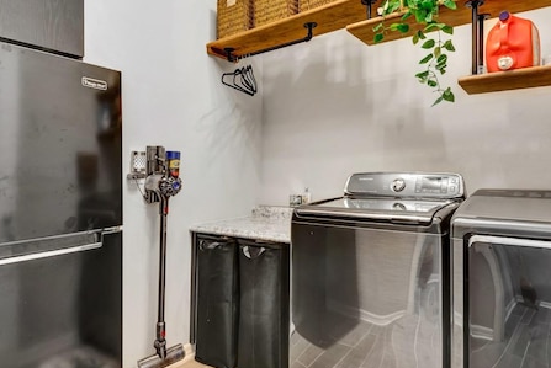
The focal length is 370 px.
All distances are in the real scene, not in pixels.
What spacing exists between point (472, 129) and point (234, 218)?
5.67ft

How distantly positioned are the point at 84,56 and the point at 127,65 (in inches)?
11.1

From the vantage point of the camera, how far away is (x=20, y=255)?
4.34 ft

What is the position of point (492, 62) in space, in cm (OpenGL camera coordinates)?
(101, 57, -168)

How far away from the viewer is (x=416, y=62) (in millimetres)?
2326

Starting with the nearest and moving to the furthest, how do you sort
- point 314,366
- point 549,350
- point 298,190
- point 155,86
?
point 549,350
point 314,366
point 155,86
point 298,190

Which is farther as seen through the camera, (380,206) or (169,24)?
(169,24)

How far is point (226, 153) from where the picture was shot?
2.75 m

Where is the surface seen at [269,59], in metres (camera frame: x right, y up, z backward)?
(-0.05, 1.05, -3.01)

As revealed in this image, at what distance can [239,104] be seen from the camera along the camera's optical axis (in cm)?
286

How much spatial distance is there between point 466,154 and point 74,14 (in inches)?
86.3

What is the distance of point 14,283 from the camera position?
131 cm

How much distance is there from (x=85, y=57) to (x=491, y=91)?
7.09 feet

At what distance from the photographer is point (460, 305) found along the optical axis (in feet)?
4.69

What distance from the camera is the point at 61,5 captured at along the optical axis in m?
1.51

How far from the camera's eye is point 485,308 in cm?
137

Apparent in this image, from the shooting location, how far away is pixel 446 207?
1.72 metres

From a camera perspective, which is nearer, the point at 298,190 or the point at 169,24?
the point at 169,24

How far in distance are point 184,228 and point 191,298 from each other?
1.59 ft

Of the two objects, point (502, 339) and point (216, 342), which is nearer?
point (502, 339)

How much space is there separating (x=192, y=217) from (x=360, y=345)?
4.43 feet

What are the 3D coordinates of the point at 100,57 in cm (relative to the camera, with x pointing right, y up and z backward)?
(-93, 68, -191)

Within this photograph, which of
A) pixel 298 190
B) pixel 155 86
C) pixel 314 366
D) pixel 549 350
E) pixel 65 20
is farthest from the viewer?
pixel 298 190
